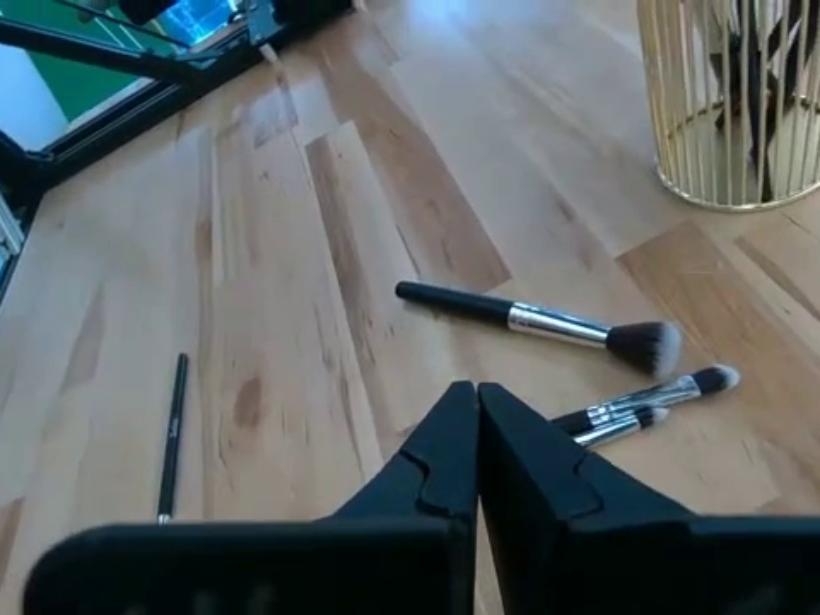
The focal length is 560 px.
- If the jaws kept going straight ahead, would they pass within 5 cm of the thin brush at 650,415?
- nope
